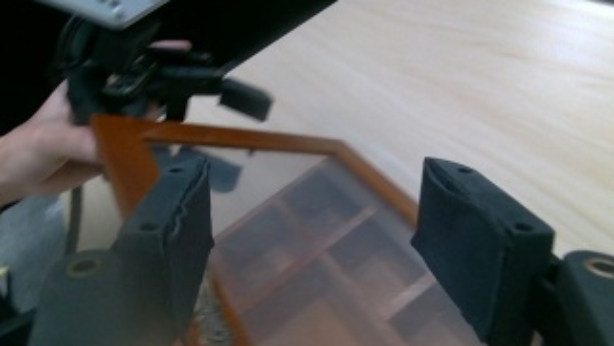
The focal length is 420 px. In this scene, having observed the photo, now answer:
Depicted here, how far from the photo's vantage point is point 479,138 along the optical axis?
0.385 metres

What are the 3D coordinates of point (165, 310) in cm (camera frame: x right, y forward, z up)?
(-2.5, 7.1, -2.4)

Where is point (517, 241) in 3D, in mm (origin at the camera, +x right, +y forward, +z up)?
(36, 75, -12)

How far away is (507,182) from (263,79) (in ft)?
1.053

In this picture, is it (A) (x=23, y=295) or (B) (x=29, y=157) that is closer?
(B) (x=29, y=157)

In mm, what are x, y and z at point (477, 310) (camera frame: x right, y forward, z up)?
(34, 86, -27)

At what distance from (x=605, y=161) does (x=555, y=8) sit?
8.52 inches

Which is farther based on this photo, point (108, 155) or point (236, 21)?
point (236, 21)

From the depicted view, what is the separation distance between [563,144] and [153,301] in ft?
1.230

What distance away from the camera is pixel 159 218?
0.235ft

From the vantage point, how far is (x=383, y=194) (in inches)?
12.53

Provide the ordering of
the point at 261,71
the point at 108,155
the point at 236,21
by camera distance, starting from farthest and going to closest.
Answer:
the point at 236,21, the point at 261,71, the point at 108,155

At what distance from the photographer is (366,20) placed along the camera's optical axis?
0.558 m

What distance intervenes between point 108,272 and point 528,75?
44.3 centimetres

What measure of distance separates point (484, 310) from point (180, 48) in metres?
0.292

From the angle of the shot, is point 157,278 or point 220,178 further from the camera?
point 220,178

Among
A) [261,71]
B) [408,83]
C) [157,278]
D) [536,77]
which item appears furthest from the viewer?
[261,71]

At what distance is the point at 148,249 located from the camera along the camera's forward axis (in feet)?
0.222

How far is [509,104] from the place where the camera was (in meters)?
0.399

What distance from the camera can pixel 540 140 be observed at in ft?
1.198

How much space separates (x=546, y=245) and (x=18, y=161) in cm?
32.6

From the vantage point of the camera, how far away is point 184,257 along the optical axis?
7.8 centimetres

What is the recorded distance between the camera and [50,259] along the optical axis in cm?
149.0
